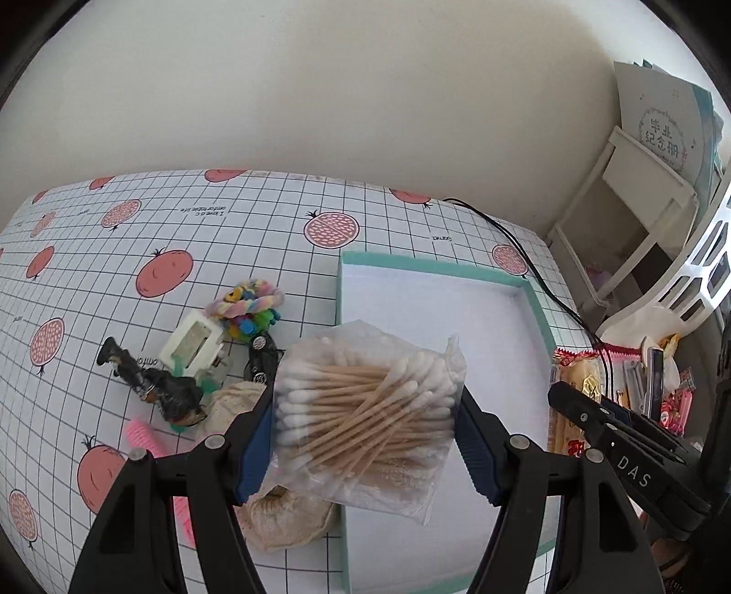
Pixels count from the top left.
depth to pixel (548, 224) (cm): 50.6
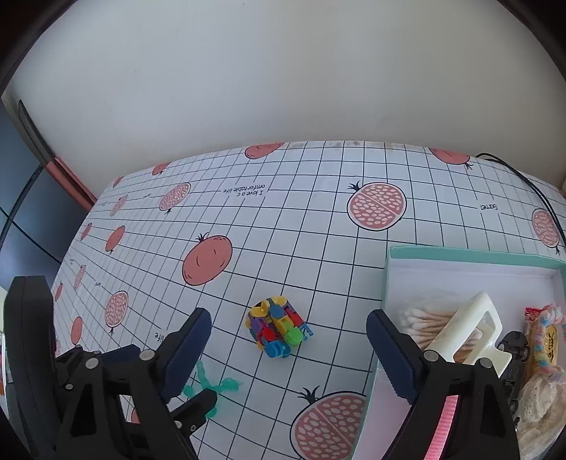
depth to pixel (308, 209) (cm): 23.6
